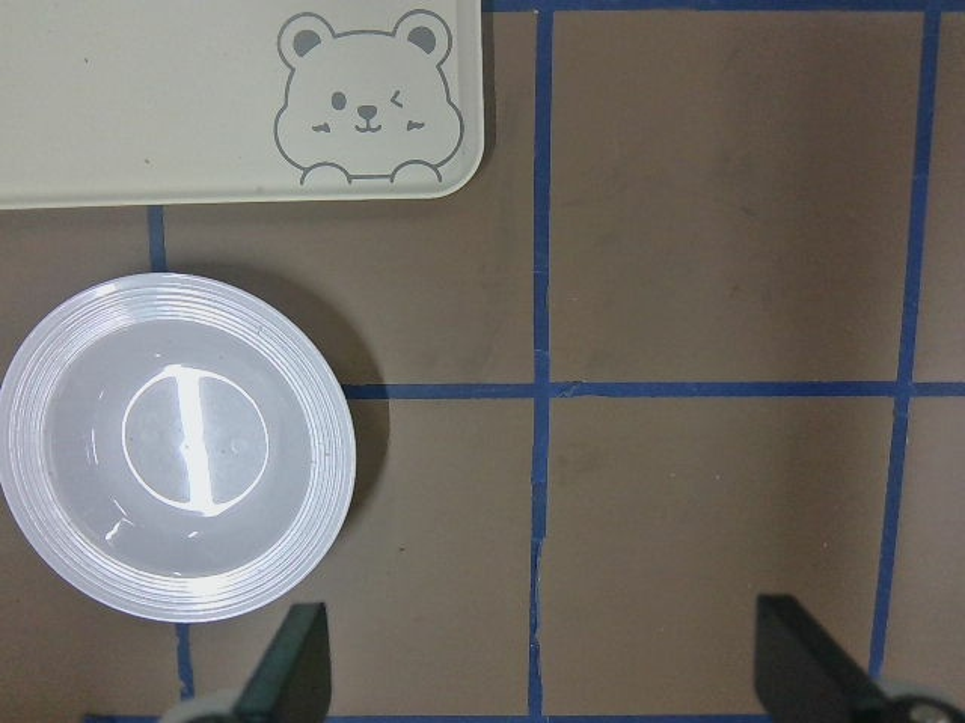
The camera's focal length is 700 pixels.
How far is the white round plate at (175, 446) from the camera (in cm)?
45.4
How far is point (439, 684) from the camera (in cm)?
49.4
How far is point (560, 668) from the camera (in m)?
0.492
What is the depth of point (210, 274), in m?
0.447
